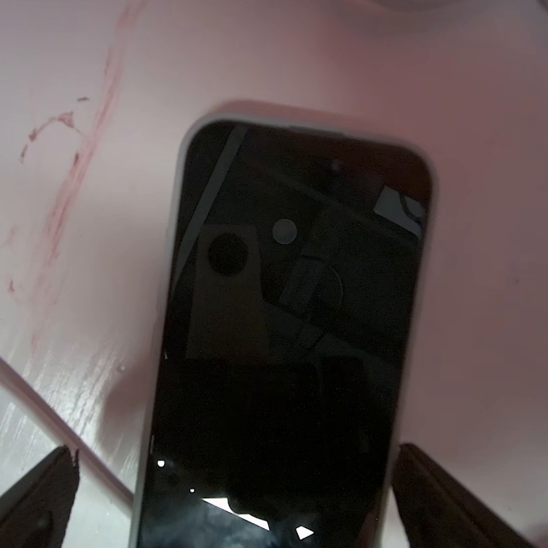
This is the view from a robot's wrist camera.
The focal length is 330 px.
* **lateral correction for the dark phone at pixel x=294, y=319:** right
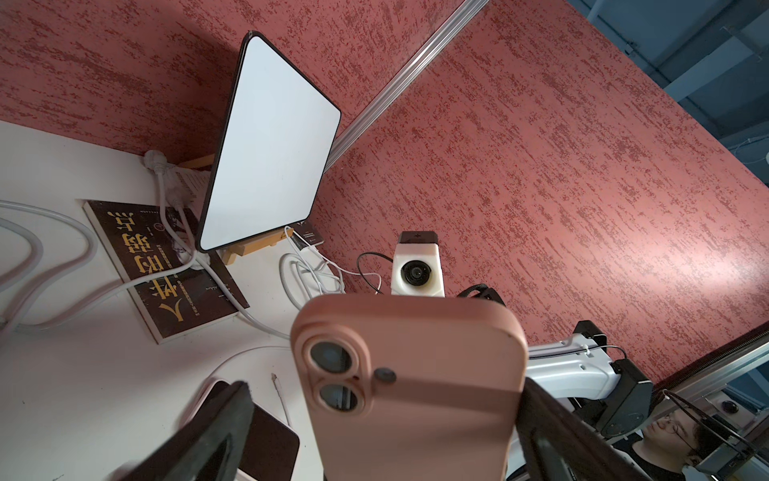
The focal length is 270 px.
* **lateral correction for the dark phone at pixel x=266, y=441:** left
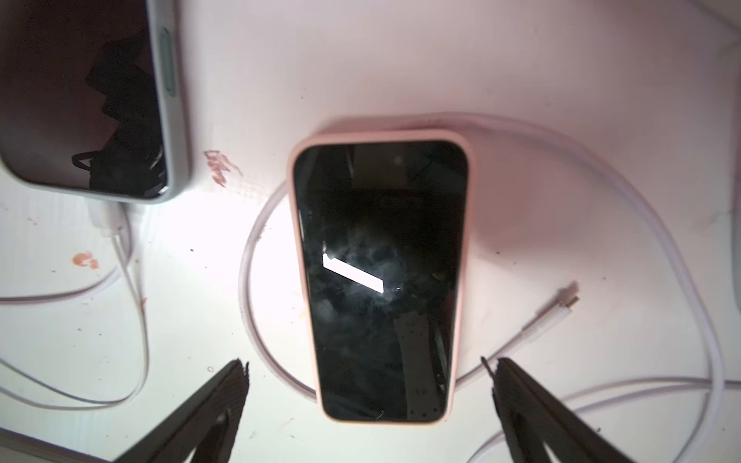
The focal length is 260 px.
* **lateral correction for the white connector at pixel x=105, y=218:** left
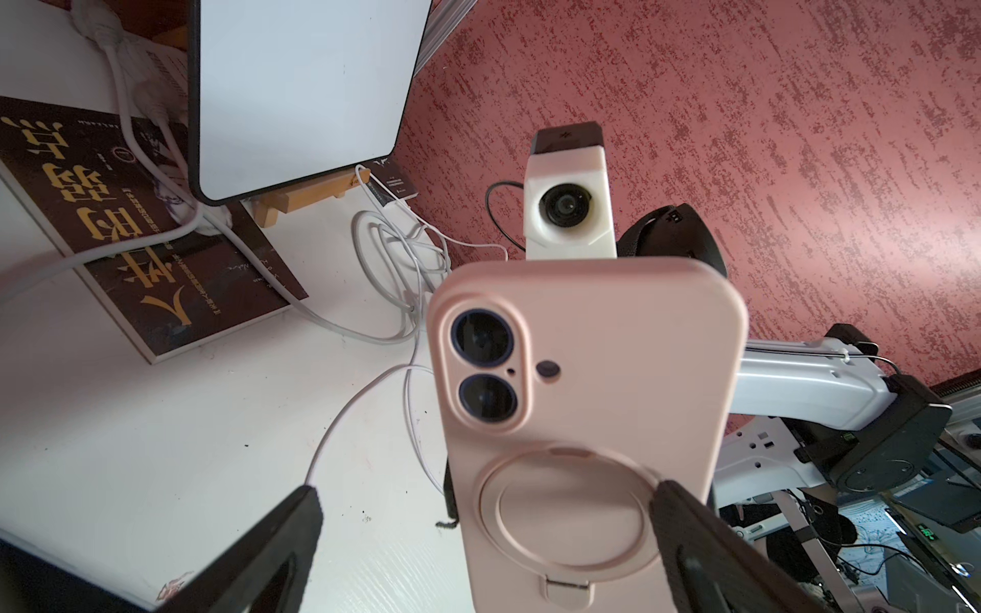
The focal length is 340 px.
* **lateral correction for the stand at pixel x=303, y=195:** left
